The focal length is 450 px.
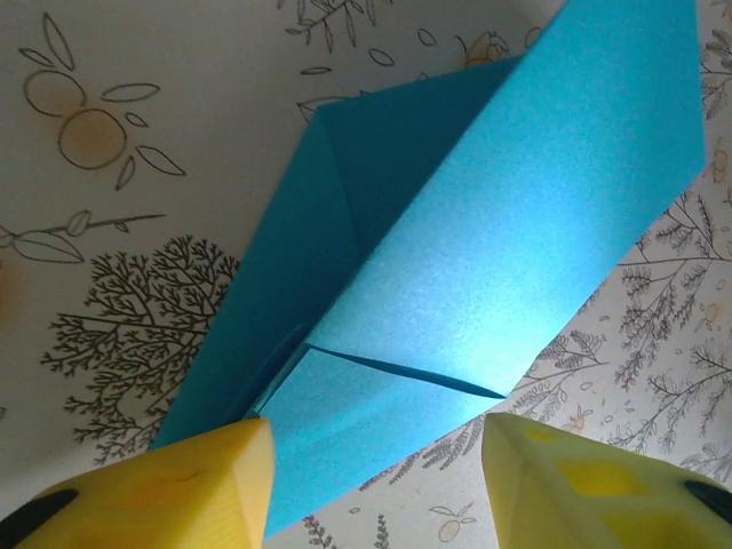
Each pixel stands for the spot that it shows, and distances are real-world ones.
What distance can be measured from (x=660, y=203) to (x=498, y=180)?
2.80 inches

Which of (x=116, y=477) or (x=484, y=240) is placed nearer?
(x=116, y=477)

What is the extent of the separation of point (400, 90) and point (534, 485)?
3.72 inches

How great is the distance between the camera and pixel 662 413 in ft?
0.66

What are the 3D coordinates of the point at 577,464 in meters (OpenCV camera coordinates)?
(0.033, 0.030, 0.071)

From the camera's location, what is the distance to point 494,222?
4.19 inches

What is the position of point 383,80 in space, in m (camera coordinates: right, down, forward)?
(0.004, -0.052, 0.118)

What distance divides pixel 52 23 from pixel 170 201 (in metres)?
0.04

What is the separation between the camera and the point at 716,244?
0.659 feet

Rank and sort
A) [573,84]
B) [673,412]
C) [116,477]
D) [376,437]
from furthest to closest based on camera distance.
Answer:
[673,412] > [376,437] > [573,84] > [116,477]

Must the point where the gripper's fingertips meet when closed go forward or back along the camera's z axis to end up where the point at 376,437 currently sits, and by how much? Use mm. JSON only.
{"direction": "forward", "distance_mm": 25}

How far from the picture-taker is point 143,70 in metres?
0.09

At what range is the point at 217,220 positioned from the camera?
4.12 inches

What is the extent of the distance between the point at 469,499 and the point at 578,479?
0.10 m

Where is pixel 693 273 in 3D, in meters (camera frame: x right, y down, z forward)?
(0.144, -0.001, 0.196)

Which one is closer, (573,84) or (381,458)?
(573,84)

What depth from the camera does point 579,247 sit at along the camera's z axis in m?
0.13

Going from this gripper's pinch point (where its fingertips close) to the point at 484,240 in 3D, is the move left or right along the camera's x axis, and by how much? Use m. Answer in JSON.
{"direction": "right", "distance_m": 0.026}

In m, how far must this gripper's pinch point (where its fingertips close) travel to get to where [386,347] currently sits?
0.02

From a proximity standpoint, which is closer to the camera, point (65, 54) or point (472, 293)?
point (65, 54)

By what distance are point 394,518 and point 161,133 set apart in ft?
0.42

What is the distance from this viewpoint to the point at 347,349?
3.91 inches

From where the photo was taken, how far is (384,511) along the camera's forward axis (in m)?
0.14

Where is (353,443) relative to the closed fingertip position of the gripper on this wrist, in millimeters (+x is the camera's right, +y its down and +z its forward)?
(-6, 9, 21)

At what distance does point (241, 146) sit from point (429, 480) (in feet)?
0.38

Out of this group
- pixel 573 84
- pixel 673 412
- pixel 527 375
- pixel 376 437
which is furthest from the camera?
pixel 673 412

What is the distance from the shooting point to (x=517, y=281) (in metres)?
0.12
